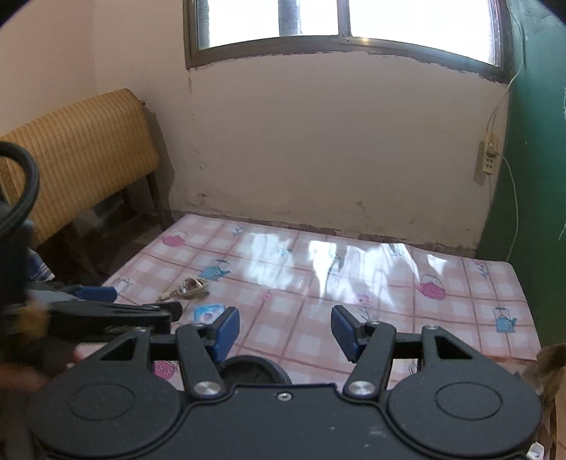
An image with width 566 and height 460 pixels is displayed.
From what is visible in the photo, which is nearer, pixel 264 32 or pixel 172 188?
pixel 264 32

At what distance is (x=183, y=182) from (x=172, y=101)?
1.538 feet

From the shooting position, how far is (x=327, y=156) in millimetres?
1088

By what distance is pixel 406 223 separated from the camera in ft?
3.75

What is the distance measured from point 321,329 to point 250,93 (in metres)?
1.03

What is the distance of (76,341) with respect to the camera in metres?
0.13

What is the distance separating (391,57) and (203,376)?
1133 millimetres

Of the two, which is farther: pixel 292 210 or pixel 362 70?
pixel 292 210

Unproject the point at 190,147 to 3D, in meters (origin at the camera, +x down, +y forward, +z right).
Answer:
(-0.534, 1.242, -0.497)

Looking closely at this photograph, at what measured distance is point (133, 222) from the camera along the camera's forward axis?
4.941 feet

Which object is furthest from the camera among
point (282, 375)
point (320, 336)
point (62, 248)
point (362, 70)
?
point (62, 248)

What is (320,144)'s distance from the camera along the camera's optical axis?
41.87 inches

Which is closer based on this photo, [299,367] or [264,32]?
[299,367]

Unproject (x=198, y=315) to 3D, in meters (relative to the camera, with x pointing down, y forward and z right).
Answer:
(0.109, 0.407, -0.142)

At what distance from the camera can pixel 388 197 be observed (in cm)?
110.4

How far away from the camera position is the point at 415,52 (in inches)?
28.09

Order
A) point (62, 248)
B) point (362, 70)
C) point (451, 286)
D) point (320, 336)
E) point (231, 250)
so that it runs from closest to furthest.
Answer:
point (320, 336) → point (451, 286) → point (231, 250) → point (362, 70) → point (62, 248)

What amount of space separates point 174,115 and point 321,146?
2.556 ft

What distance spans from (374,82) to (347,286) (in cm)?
84.7

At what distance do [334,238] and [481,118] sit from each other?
88.0cm

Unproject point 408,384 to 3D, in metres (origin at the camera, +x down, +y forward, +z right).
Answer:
(0.034, 0.054, 0.031)

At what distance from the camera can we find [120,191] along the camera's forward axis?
106.5cm

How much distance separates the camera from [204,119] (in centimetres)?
113.2
